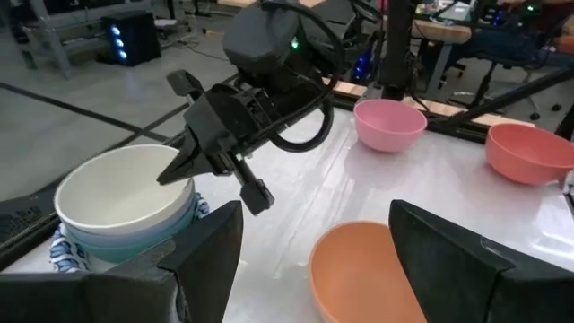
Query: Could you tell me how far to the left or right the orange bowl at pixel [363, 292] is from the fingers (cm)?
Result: Right: 8.6 cm.
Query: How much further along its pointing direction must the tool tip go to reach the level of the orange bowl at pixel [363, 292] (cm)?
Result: 20.0 cm.
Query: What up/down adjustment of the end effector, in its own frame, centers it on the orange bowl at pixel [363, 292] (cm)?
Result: Down: 22.8 cm.
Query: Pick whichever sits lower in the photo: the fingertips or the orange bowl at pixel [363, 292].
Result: The orange bowl at pixel [363, 292].
